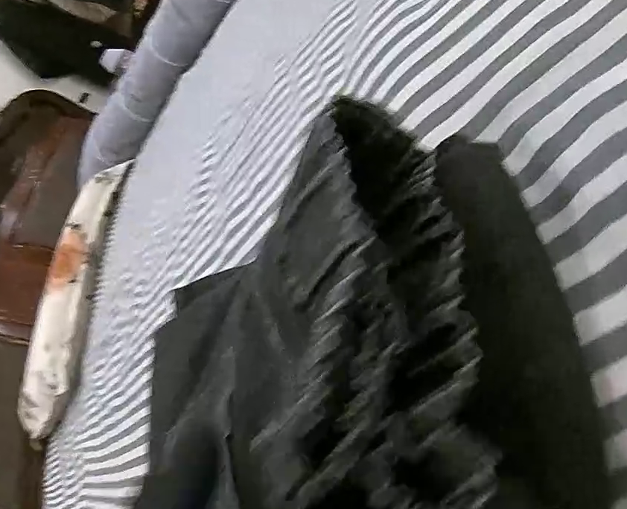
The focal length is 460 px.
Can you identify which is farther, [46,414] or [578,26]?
[46,414]

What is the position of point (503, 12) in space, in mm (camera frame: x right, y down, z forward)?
(85, -115, 177)

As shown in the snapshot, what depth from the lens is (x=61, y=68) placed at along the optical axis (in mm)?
1986

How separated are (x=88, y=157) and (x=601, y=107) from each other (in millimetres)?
1378

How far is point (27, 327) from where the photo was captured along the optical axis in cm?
119.0

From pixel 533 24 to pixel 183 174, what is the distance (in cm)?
46.7

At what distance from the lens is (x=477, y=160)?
0.447 feet

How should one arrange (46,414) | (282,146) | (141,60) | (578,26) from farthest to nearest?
(141,60)
(46,414)
(282,146)
(578,26)

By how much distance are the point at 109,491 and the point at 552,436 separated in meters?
0.48

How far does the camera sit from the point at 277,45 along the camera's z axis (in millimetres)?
442

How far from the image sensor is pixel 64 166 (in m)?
1.61

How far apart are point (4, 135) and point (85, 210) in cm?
103.9

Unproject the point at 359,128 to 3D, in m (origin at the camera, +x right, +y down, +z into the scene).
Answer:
(0.013, -0.038, 0.134)

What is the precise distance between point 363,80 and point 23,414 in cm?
104.0

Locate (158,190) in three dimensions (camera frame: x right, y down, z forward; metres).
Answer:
(-0.229, -0.099, 0.652)

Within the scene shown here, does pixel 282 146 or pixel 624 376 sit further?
pixel 282 146

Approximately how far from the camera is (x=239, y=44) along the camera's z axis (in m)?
0.62

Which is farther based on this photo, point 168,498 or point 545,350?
point 545,350

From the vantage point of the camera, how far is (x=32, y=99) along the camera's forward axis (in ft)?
5.86

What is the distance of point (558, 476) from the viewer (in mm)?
87

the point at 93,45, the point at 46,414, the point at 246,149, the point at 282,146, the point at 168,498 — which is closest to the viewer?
the point at 168,498

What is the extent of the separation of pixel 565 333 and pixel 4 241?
5.454 feet

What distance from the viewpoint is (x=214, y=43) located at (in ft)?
2.76
